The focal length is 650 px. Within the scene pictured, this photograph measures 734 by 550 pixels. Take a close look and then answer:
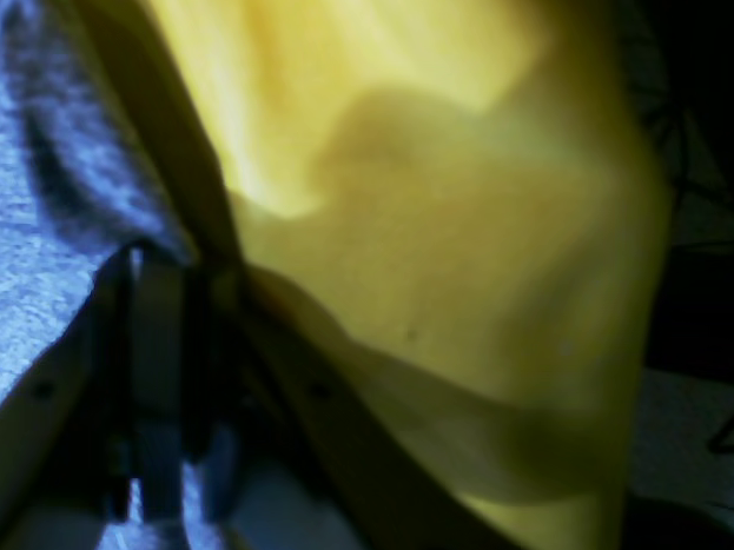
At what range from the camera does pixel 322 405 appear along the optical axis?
8.1cm

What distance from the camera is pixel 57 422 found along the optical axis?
7.0 cm

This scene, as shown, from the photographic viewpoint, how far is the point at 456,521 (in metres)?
0.067

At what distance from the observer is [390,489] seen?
0.069 metres

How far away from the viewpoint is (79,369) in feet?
0.263

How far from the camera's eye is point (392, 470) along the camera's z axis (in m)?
0.073

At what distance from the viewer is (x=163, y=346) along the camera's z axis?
0.088 meters
